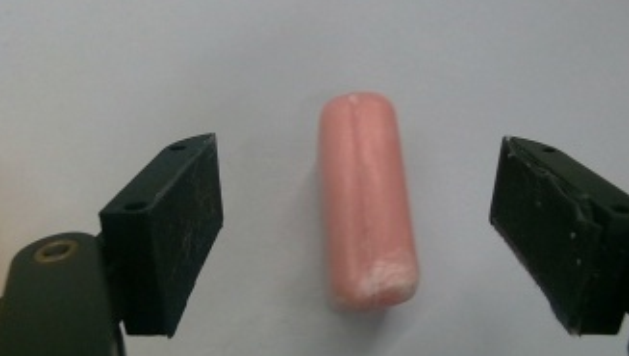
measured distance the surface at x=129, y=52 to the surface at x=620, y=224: 23.1 centimetres
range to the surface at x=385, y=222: 13.7 centimetres
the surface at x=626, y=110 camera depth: 21.5 centimetres
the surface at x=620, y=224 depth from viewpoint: 6.9 centimetres
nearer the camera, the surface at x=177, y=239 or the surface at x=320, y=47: the surface at x=177, y=239
